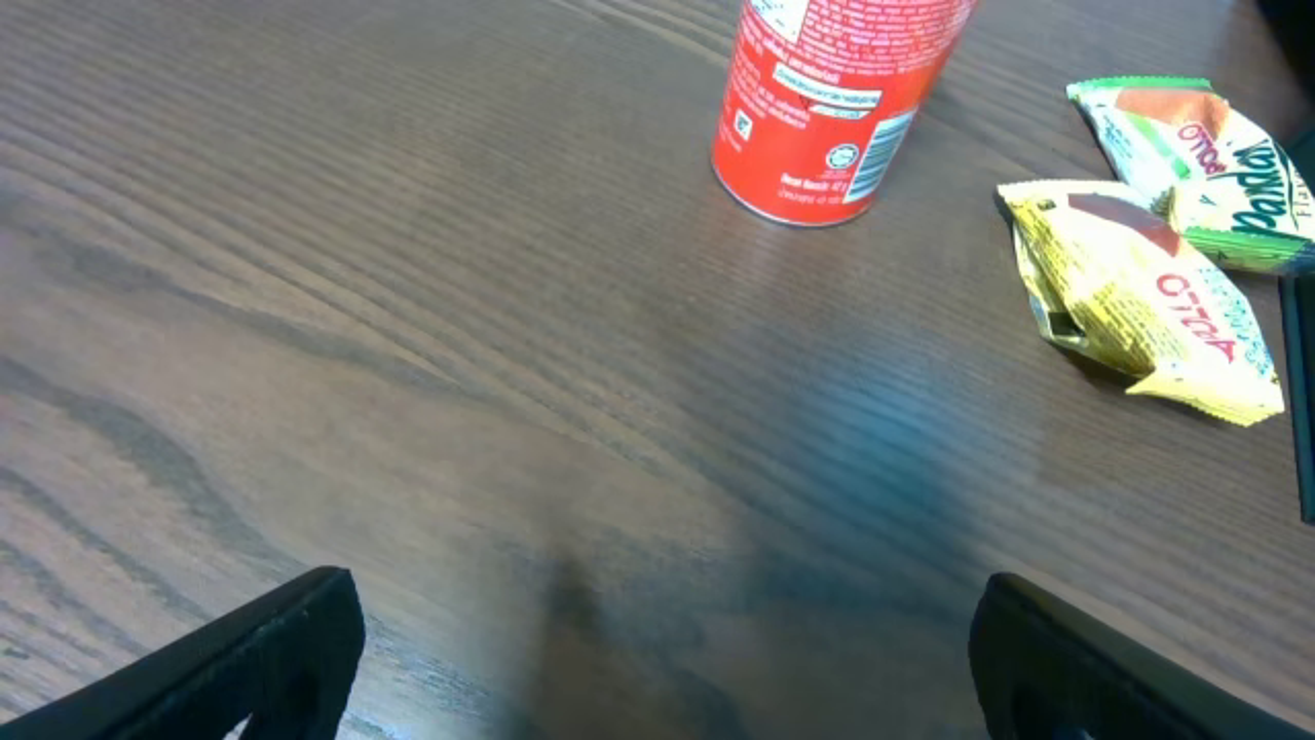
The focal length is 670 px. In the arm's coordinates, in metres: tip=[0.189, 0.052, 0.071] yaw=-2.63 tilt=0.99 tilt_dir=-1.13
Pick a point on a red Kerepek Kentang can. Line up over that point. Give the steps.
Red Kerepek Kentang can: pixel (837, 60)
Spot straight below the gripper: (622, 671)
Error right in the picture ≈ 0.051 m
Error up in the picture ≈ 0.152 m
Picture right, in the arm's axes = (cos(yaw), sin(yaw)) = (cos(-2.63), sin(-2.63)) = (-0.872, -0.490)
Picture up, in the arm's axes = (-sin(yaw), cos(yaw)) = (0.490, -0.872)
Move = error right · picture right + error up · picture up = 0.051 · (-0.872, -0.490) + 0.152 · (0.490, -0.872) = (0.030, -0.158) m
New position = tip + move = (0.189, 0.052) + (0.030, -0.158) = (0.219, -0.106) m
Distance to move = √(0.030² + (-0.158)²) = 0.161 m
Already lined up (within 0.02 m)? 0.161 ≥ 0.02, so no
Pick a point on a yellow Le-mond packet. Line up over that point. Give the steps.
Yellow Le-mond packet: pixel (1135, 301)
Spot straight below the gripper: (622, 671)
Error right in the picture ≈ 0.156 m
Error up in the picture ≈ 0.106 m
Picture right, in the arm's axes = (cos(yaw), sin(yaw)) = (cos(-2.63), sin(-2.63)) = (-0.872, -0.490)
Picture up, in the arm's axes = (-sin(yaw), cos(yaw)) = (0.490, -0.872)
Move = error right · picture right + error up · picture up = 0.156 · (-0.872, -0.490) + 0.106 · (0.490, -0.872) = (-0.084, -0.169) m
New position = tip + move = (0.189, 0.052) + (-0.084, -0.169) = (0.105, -0.117) m
Distance to move = √((-0.084)² + (-0.169)²) = 0.189 m
Already lined up (within 0.02 m)? 0.189 ≥ 0.02, so no
